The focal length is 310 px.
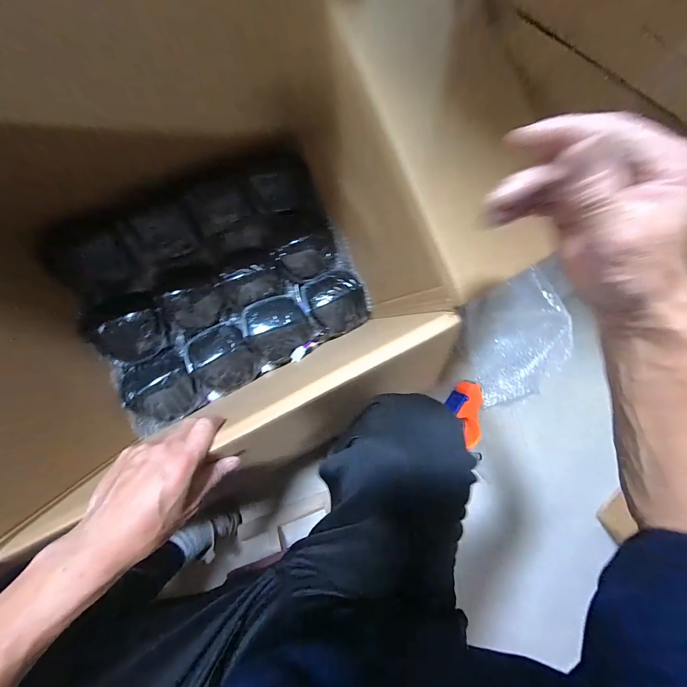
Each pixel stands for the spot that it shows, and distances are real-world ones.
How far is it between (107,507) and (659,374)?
444mm

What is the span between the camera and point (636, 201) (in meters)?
0.171

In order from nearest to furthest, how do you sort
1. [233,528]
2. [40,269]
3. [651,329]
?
[651,329] < [40,269] < [233,528]

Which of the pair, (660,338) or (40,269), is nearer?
(660,338)

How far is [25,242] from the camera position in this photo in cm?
50.0

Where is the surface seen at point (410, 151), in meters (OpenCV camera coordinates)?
(0.071, -0.205, 0.330)

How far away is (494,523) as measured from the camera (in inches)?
30.77

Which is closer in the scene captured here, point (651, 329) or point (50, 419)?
point (651, 329)

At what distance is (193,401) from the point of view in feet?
2.065

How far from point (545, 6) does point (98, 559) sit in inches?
28.12

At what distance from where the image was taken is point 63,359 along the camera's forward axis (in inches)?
19.82

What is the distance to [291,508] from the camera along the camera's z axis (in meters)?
0.701

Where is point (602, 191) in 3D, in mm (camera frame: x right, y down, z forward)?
(140, -82, 166)

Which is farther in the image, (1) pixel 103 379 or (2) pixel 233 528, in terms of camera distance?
(2) pixel 233 528

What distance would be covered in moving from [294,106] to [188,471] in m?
0.615

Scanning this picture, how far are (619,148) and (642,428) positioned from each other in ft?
0.713

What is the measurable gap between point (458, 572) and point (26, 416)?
35.45 inches

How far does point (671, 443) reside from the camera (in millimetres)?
236

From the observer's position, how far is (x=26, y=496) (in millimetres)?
404

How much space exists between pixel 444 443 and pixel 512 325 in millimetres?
534

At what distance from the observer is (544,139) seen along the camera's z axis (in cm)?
18.0

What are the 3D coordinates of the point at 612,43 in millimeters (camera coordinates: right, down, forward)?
(315, -352, 361)

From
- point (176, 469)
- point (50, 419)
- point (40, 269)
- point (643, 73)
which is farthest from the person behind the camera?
point (40, 269)
